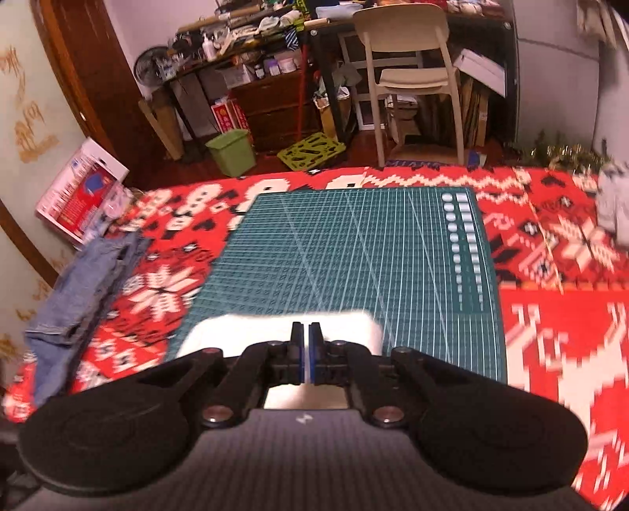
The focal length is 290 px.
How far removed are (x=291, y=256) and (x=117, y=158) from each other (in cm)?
168.2

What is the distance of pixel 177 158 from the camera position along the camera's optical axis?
7.572ft

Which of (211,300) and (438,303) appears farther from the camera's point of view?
(211,300)

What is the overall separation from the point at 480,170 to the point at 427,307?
24.5cm

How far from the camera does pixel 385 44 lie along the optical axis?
0.81 m

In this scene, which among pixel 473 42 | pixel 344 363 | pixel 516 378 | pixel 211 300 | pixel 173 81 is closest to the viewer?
pixel 344 363

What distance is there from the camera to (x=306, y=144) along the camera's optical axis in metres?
1.54

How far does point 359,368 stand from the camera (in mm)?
76

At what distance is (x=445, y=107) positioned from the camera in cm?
117.1

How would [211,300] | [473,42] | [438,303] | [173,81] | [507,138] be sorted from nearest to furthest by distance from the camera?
[438,303]
[211,300]
[473,42]
[507,138]
[173,81]

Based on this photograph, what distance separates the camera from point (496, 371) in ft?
0.55

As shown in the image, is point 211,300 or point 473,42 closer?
point 211,300

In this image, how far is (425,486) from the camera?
35 mm

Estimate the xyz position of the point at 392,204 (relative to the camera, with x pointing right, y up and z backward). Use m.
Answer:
(0.106, 0.063, -0.332)

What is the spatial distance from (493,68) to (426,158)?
1.986 ft

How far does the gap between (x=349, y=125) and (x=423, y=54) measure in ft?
2.11

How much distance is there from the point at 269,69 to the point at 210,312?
1.67 meters

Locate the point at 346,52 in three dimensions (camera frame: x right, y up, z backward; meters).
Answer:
(0.258, 1.204, -1.396)

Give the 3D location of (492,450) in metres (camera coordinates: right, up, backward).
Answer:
(0.035, -0.036, -0.037)

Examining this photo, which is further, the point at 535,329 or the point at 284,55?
the point at 284,55

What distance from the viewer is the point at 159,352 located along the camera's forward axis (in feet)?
0.87

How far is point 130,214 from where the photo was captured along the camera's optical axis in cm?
53.5

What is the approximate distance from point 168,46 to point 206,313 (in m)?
2.35
